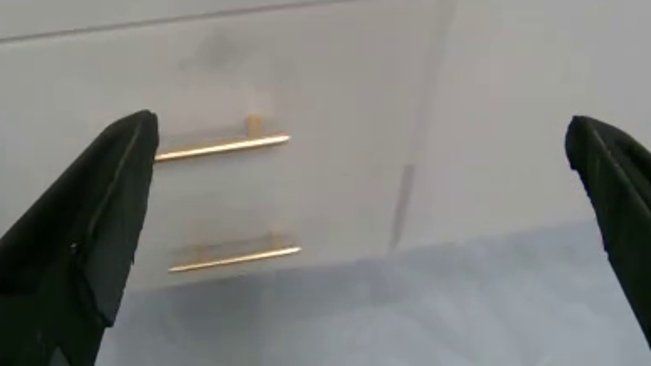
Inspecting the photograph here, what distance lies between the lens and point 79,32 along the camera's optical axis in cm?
33.9

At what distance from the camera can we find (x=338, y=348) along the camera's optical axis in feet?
2.666

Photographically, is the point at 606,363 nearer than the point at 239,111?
No

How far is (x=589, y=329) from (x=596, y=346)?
0.079 feet

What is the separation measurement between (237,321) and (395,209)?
35.1 centimetres

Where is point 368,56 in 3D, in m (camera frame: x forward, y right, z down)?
(0.403, 0.032, -0.095)

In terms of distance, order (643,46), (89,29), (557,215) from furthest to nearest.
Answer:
(557,215)
(643,46)
(89,29)

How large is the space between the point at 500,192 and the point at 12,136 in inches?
19.66

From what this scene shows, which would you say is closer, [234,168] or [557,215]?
[234,168]

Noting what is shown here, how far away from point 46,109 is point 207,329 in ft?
1.724

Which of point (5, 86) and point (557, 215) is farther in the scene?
point (557, 215)

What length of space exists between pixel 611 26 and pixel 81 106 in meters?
0.414

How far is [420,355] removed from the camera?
0.804 metres

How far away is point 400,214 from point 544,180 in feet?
0.573

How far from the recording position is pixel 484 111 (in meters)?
0.498

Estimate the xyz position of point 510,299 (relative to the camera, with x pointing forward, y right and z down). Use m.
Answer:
(0.836, 0.278, 0.173)

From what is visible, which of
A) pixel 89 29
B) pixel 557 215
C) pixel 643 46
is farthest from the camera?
pixel 557 215

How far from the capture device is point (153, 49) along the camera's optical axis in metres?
0.361

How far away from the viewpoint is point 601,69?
48.0cm

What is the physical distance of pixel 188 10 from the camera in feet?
1.116

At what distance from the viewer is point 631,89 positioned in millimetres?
518

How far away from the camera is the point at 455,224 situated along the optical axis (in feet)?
2.265

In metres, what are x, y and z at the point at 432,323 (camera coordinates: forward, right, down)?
(0.823, 0.156, 0.204)
